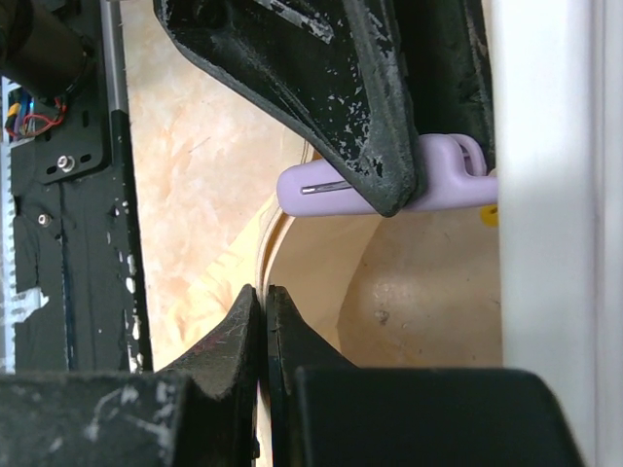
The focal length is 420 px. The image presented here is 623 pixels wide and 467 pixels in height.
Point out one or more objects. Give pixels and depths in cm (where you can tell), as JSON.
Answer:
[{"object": "hanger bar", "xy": [548, 195]}, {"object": "underwear", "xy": [402, 282], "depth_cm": 25.8}]

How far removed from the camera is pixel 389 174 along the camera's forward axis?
0.079 metres

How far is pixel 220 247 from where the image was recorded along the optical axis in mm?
292

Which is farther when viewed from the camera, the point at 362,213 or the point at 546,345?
the point at 362,213

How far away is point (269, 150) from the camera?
0.970 feet

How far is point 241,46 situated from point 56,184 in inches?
11.81

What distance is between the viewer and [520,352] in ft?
0.214

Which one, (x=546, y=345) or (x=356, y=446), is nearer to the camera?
(x=356, y=446)

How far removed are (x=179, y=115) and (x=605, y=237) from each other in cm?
30.7

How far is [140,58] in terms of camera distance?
0.339m

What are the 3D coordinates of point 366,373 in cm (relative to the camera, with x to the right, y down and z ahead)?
(0.4, 1.1, 3.5)

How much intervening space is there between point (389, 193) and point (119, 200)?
0.291m

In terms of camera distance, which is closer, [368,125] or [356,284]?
[368,125]

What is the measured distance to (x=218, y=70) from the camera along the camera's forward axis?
0.340 ft

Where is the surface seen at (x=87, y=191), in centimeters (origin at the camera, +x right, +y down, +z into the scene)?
(-18.2, -3.4, 32.8)

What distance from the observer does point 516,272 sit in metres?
0.064

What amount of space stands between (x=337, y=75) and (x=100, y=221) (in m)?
0.295

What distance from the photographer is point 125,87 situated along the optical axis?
342 mm
